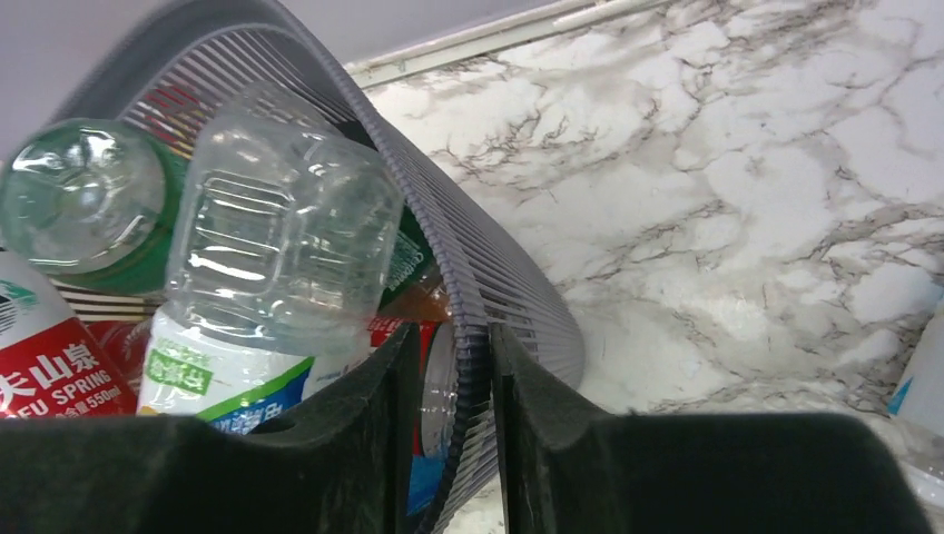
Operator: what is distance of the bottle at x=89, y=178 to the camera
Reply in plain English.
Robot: The depth at the bottle at x=89, y=178 is 15.4 cm.
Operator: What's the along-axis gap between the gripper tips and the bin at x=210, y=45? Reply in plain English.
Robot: Along the gripper's pointing direction, the bin lies ahead of the fingertips by 11.6 cm.
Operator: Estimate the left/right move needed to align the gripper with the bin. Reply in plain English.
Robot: The lateral shift required before the jaws line up with the bin is 10.0 cm left.
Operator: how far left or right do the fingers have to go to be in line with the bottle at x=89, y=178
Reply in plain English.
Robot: The sideways correction needed to align the end effector with the bottle at x=89, y=178 is 11.7 cm left.
